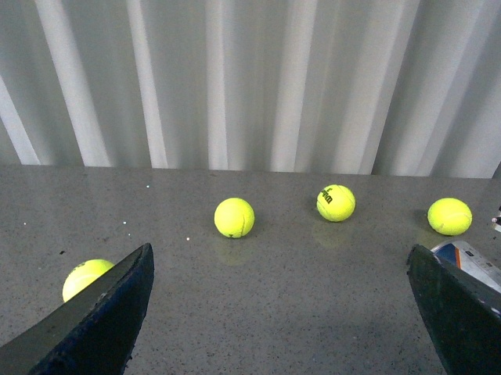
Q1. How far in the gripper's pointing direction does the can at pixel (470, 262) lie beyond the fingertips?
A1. 9.0 in.

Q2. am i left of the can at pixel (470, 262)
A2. Yep.

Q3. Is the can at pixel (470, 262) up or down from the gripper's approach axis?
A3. Down.

